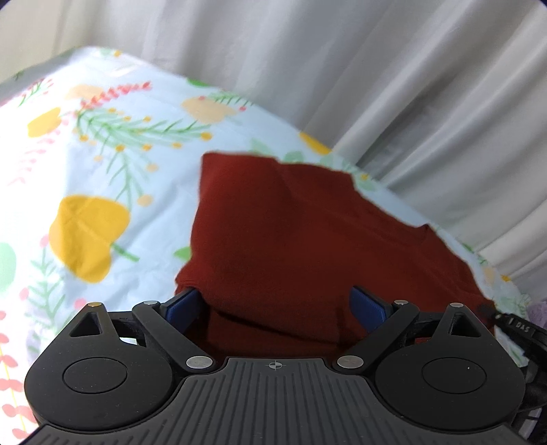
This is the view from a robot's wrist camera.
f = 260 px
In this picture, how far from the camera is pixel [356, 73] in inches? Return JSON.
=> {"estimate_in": 12.6}
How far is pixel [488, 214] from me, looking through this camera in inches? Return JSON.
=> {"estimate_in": 16.3}
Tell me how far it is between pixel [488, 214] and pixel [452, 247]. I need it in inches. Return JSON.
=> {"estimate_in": 6.5}
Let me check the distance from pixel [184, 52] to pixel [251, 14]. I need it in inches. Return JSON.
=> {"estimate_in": 5.3}
